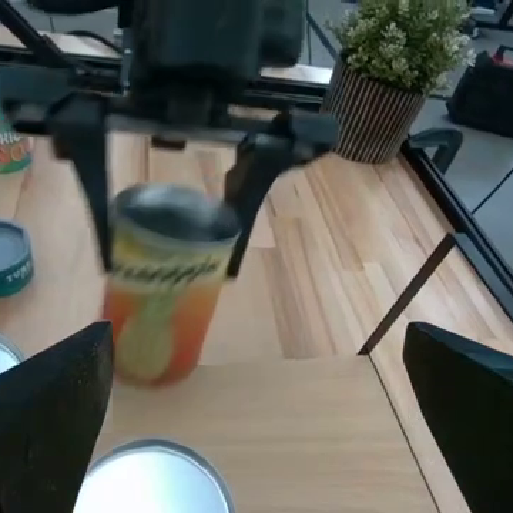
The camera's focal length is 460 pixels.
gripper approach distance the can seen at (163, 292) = 5.0 inches
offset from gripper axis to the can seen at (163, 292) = 1.7 inches left, then 1.8 inches down
